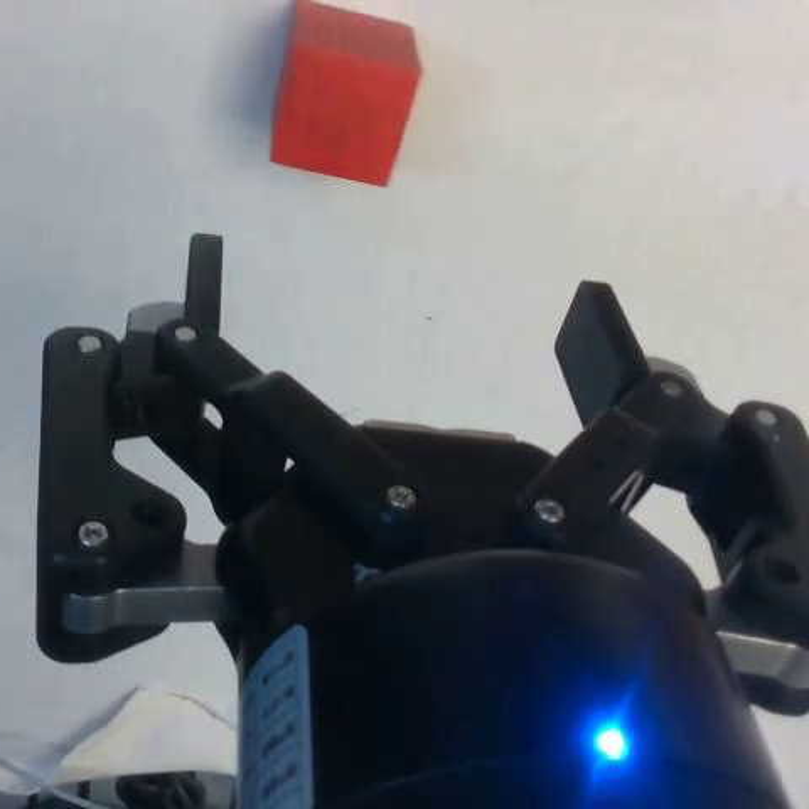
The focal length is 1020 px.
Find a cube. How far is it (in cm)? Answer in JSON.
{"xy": [349, 76], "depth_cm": 38.8}
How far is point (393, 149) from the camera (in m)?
0.406
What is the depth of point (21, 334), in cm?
53.4
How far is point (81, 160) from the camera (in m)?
0.469
